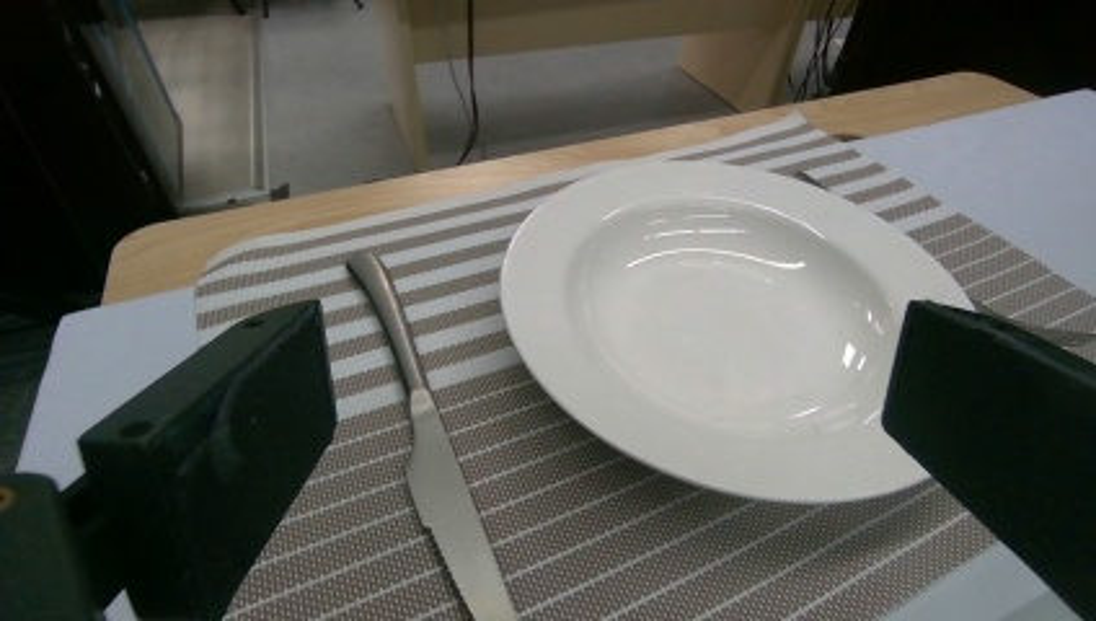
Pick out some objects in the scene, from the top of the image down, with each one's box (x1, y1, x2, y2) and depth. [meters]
striped placemat: [196, 114, 1096, 618], 0.207 m
white plate: [501, 163, 969, 502], 0.274 m
silver fork: [791, 171, 1096, 347], 0.280 m
silver table knife: [346, 251, 517, 618], 0.212 m

